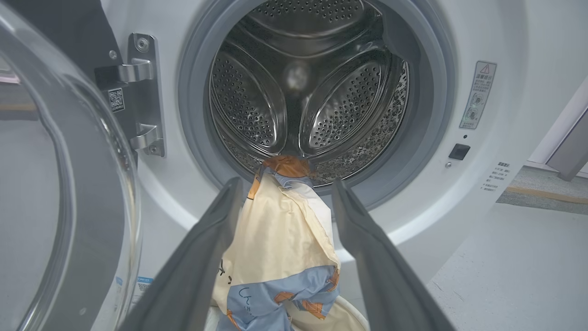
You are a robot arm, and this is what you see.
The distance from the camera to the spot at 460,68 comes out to 0.249 m.
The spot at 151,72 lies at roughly 0.236 m from the camera.
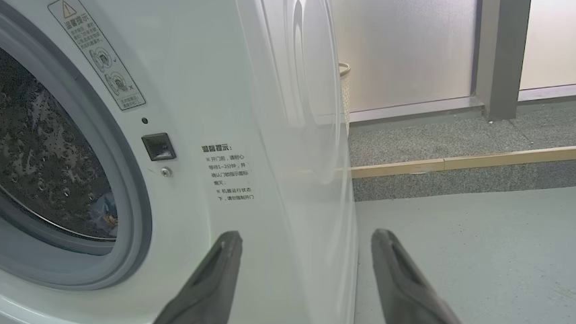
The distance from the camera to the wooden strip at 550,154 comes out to 0.828 m.
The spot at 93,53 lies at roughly 0.249 m from the camera.
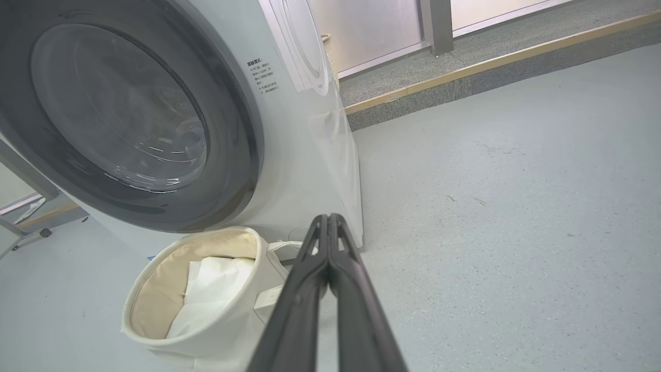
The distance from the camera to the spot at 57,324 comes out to 0.850 m.
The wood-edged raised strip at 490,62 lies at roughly 0.941 m from the camera.
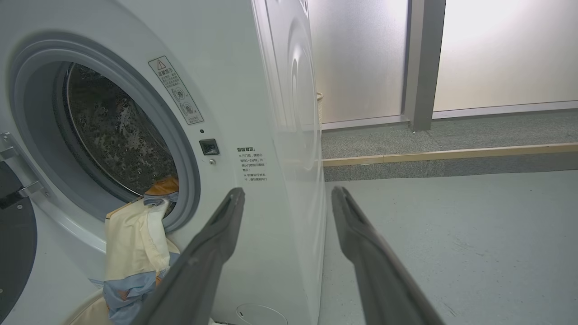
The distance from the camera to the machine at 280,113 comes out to 0.267 m.
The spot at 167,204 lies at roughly 0.443 m from the camera.
